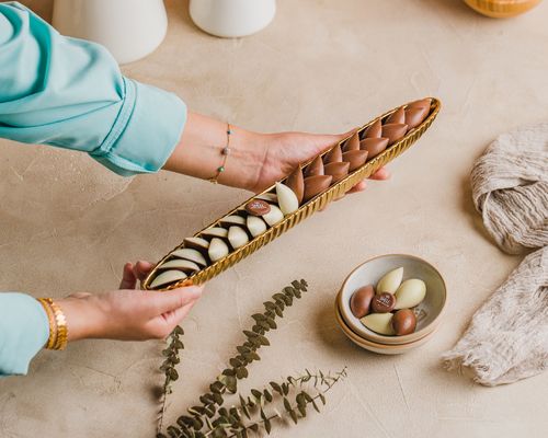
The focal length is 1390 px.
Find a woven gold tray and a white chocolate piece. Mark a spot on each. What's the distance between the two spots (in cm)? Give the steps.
Woven gold tray: at (304, 208), depth: about 132.5 cm
White chocolate piece: at (180, 265), depth: about 127.6 cm
Gap in the image plane: about 12.6 cm
Depth gap = 132.5 - 127.6 = 4.9 cm
Distance = sqrt(gap in the image plane^2 + depth gap^2) = sqrt(12.6^2 + 4.9^2) = 13.5 cm
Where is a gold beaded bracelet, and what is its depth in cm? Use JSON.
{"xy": [225, 157], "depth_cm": 138.7}
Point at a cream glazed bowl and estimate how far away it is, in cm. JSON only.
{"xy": [410, 271], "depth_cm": 136.7}
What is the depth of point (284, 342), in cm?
135.6
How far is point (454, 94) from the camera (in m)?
1.588
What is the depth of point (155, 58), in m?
1.654
